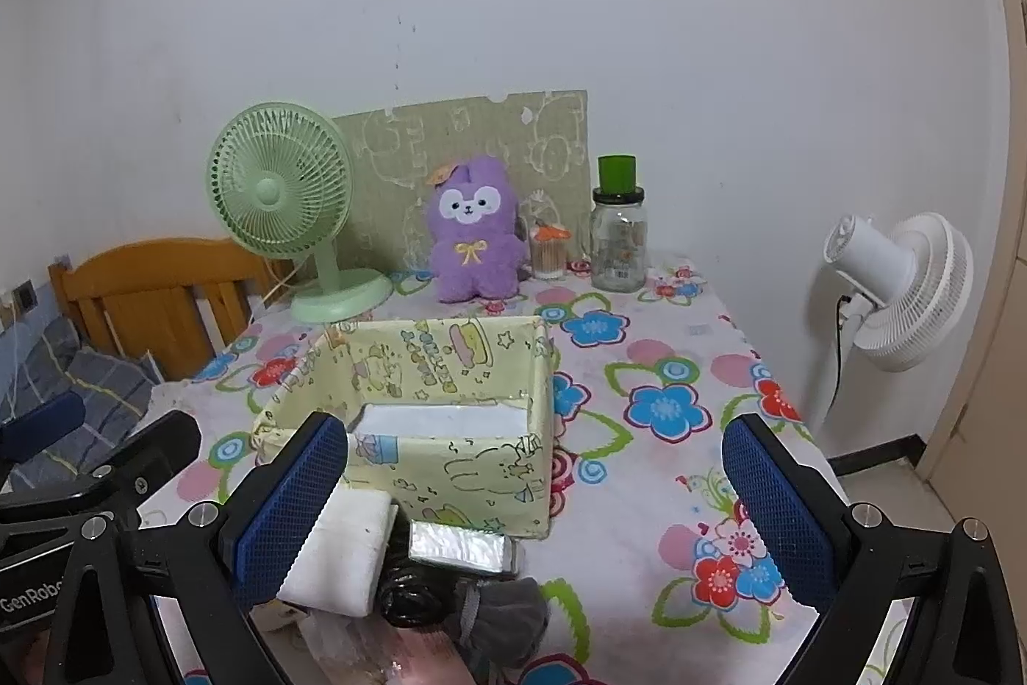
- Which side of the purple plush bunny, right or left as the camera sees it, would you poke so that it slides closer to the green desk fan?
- Right.
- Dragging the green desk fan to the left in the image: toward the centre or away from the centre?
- Away from the centre.
